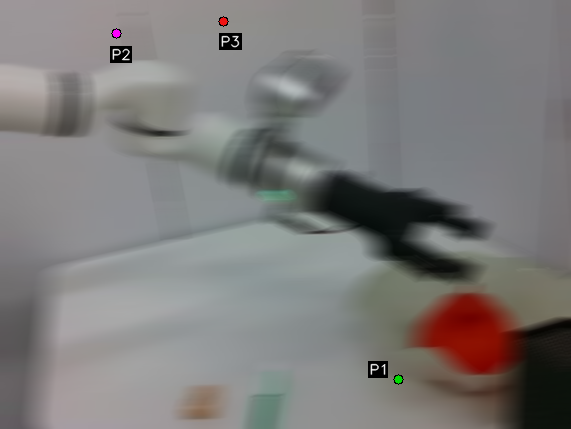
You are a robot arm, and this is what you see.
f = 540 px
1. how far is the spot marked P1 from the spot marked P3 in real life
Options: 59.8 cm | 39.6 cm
59.8 cm
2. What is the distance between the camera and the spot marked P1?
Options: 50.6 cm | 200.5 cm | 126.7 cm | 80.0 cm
50.6 cm
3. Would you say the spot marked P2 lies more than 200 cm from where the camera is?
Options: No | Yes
No
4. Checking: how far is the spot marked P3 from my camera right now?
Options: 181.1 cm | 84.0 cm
84.0 cm
